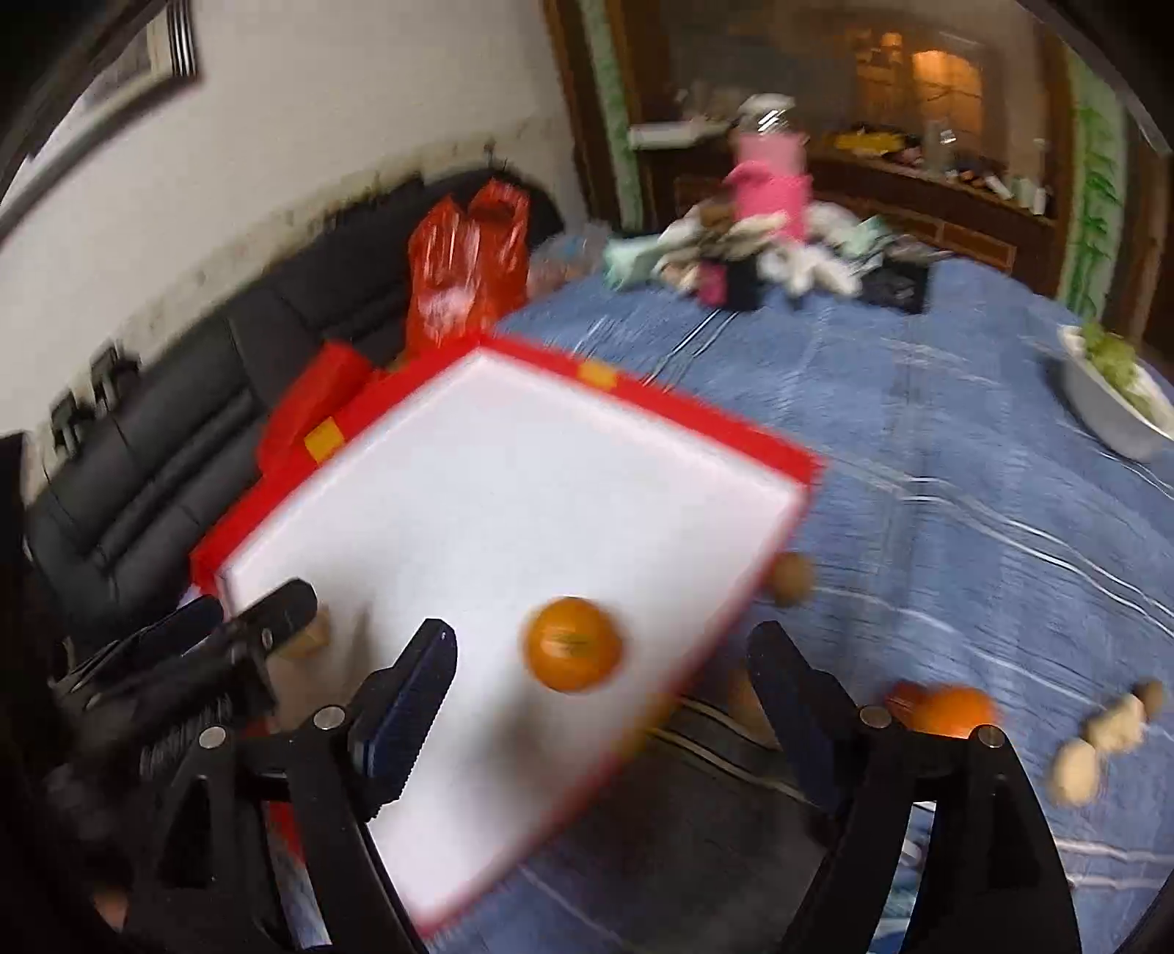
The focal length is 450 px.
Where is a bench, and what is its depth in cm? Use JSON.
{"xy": [954, 456], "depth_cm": 19.8}
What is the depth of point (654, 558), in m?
0.190
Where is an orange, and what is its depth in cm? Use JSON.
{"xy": [573, 644], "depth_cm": 14.5}
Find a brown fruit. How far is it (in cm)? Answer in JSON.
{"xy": [791, 579], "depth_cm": 15.8}
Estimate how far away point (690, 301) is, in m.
0.352
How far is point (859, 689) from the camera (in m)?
0.136
